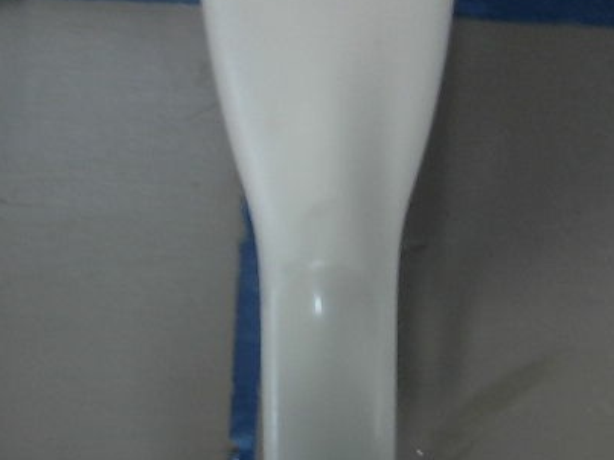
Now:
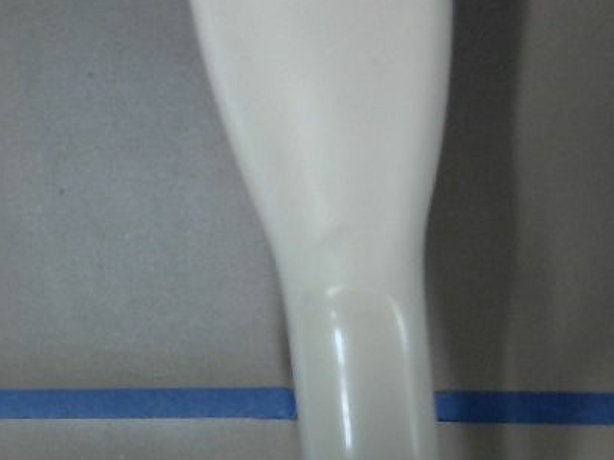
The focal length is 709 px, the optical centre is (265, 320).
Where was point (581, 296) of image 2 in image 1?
out of view
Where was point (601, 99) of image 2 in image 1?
out of view
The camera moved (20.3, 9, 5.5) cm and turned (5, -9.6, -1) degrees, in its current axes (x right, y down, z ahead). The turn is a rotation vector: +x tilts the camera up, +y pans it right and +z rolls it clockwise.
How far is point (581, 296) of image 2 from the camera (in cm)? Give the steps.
Same point in image 1: out of view, so can't triangulate
Depth: about 17.2 cm
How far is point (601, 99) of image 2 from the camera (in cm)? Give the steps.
Same point in image 1: out of view, so can't triangulate
Depth: about 15.2 cm
